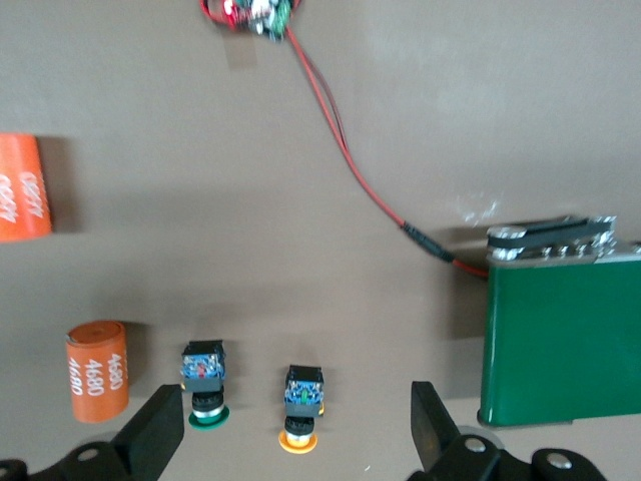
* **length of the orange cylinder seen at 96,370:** 8.9 cm.
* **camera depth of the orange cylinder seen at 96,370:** 33.3 cm.
